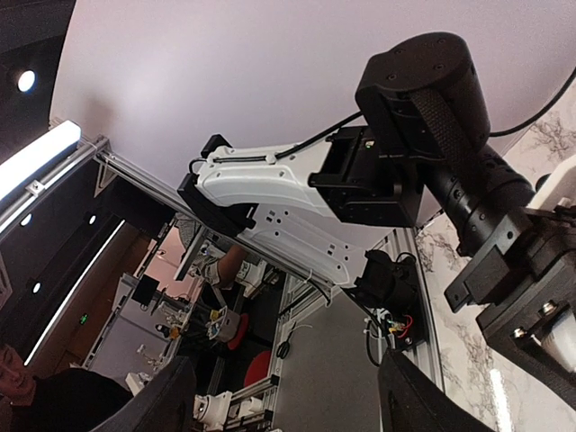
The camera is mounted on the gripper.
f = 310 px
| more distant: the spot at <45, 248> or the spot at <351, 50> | The spot at <45, 248> |
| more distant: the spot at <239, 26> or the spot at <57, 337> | The spot at <57, 337> |
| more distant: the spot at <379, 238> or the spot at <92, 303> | The spot at <92, 303> |
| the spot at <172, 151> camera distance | 672 mm |
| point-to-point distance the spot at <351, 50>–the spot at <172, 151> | 441 mm |
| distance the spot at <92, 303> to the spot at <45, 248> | 992 mm |
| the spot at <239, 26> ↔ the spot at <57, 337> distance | 4420 mm |
